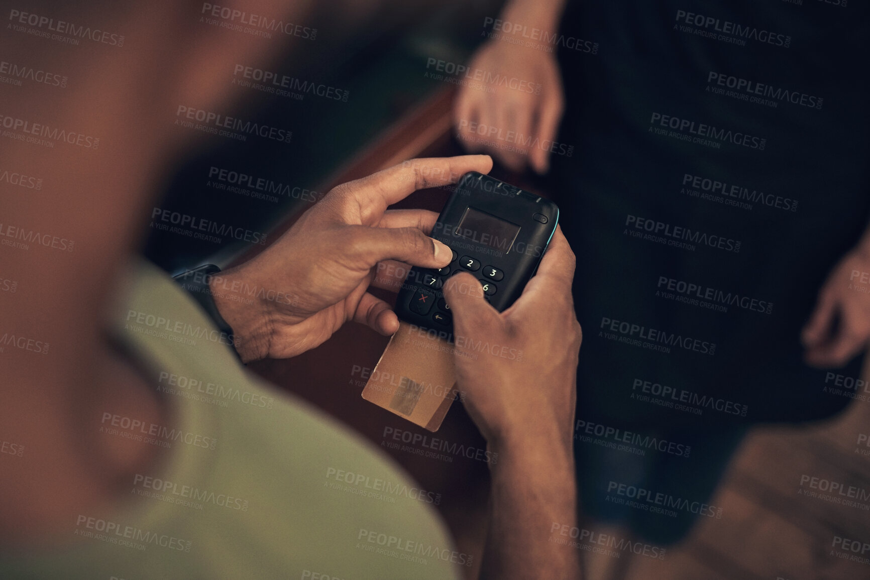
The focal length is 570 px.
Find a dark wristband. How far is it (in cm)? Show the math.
Pixel: (206, 298)
Edges: (191, 269), (240, 359)
Apparent size = sqrt((240 - 191)^2 + (359 - 269)^2) = 102 px
True size: about 6.7 cm
Distance = focal length * true size / apparent size = 570 * 6.7 / 102 = 37.4 cm
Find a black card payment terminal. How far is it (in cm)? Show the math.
Pixel: (481, 248)
Edges: (410, 323), (533, 194)
Apparent size = sqrt((533 - 410)^2 + (323 - 194)^2) = 178 px
True size: about 11.0 cm
Distance = focal length * true size / apparent size = 570 * 11.0 / 178 = 35.2 cm
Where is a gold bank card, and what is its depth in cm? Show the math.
Pixel: (414, 377)
Edges: (410, 324), (418, 424)
Apparent size = sqrt((418 - 410)^2 + (424 - 324)^2) = 100 px
True size: about 6.1 cm
Distance = focal length * true size / apparent size = 570 * 6.1 / 100 = 34.8 cm
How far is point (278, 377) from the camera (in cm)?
36.8
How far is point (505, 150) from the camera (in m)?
0.401
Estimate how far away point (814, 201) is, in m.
0.389
